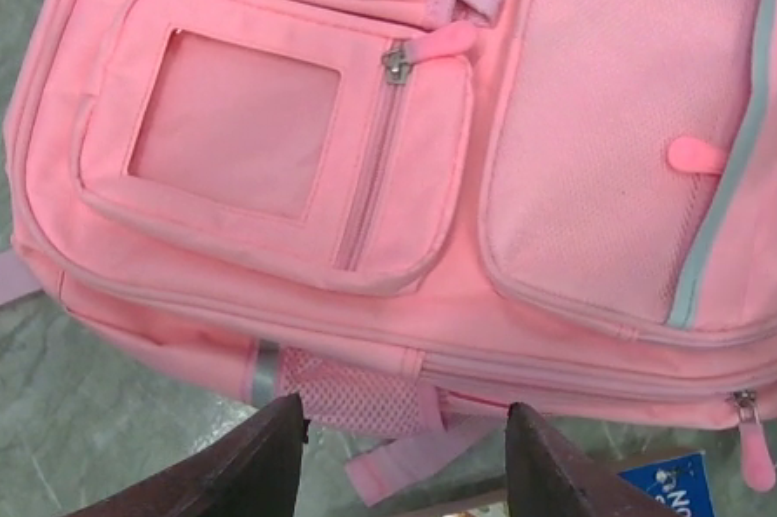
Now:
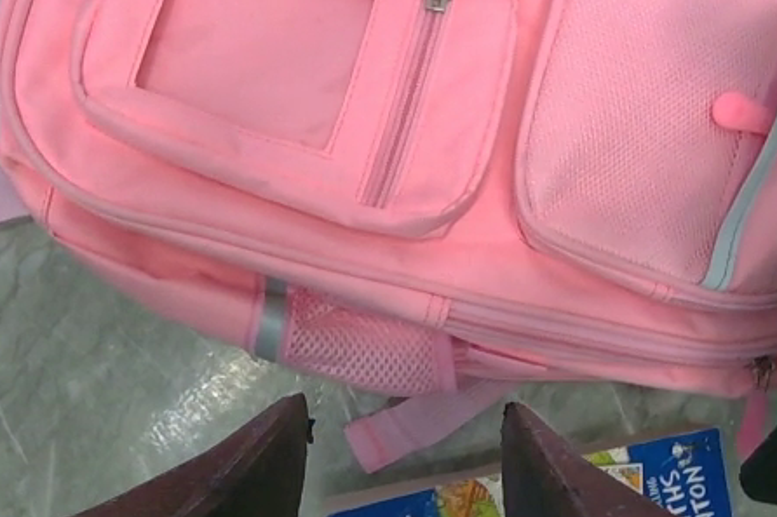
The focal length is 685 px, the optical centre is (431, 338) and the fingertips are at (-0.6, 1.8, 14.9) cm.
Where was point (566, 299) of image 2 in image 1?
[537, 345]
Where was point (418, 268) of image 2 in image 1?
[393, 323]
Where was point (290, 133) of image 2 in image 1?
[267, 206]
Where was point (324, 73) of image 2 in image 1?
[298, 149]
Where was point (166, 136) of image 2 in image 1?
[155, 218]
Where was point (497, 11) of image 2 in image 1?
[453, 80]
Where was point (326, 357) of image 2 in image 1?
[317, 407]
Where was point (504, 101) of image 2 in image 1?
[464, 162]
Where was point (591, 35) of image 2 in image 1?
[544, 95]
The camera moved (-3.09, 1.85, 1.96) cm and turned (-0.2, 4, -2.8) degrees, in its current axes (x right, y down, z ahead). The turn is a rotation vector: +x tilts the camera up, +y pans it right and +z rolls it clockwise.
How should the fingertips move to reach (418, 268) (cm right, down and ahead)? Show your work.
Match in image 1: (393, 323)
Lens distortion: small
With the camera's turn undone = (393, 323) rotated by (0.2, -4, 2.8) degrees = (346, 317)
Disparity in x = 346 − 418 = -72 px
Pixels from centre = 346 − 431 = -85 px
Depth = (focal length × move right − pixels from centre × move ahead) / disparity = (685 × (-3.09) − (-85) × 1.96) / (-72) = (-2116.65 − (-166.6)) / (-72) = -1950.05 / (-72) = 27.1 cm
Right of the camera = (x − centre x) × depth / focal length = (418 − 431) × 27.1 / 685 = -0.5 cm
Down from the camera = (y − centre y) × depth / focal length = (268 − 338) × 27.1 / 685 = -2.8 cm
Offset = (right, down, depth) − fingertips = (-0.5, -2.8, 27.1) − (-0.6, 1.8, 14.9) = (0.1, -4.6, 12.2) cm
Between the fingers? no
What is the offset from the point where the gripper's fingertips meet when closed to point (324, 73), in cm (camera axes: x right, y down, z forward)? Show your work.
Match in image 1: (298, 149)
Lens distortion: small
With the camera's turn undone = (298, 149) rotated by (0.2, -4, 2.8) degrees = (257, 136)
Disparity in x = 257 − 324 = -67 px
Pixels from centre = 257 − 431 = -174 px
Depth = (focal length × move right − pixels from centre × move ahead) / disparity = (685 × (-3.09) − (-174) × 1.96) / (-67) = (-2116.65 − (-341.04)) / (-67) = -1775.61 / (-67) = 26.5 cm
Right of the camera = (x − centre x) × depth / focal length = (324 − 431) × 26.5 / 685 = -4.1 cm
Down from the camera = (y − centre y) × depth / focal length = (73 − 338) × 26.5 / 685 = -10.3 cm
Offset = (right, down, depth) − fingertips = (-4.1, -10.3, 26.5) − (-0.6, 1.8, 14.9) = (-3.5, -12.1, 11.6) cm
Between the fingers? no
